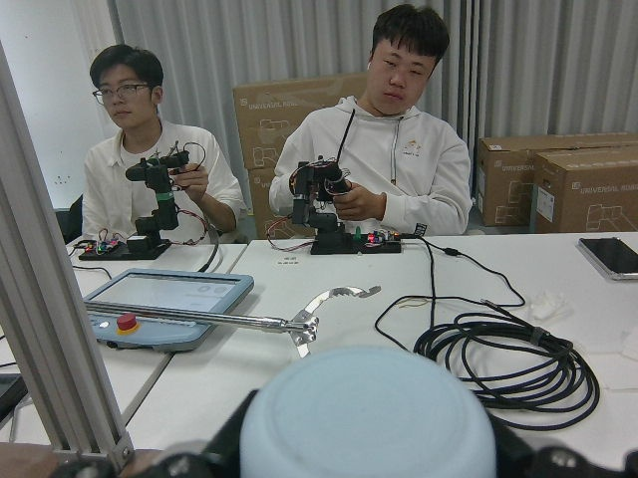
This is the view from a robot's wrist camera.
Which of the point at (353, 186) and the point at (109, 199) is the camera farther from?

point at (109, 199)

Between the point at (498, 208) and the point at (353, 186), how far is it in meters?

1.94

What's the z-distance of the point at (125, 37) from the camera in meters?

3.10

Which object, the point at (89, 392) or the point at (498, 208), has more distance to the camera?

point at (498, 208)

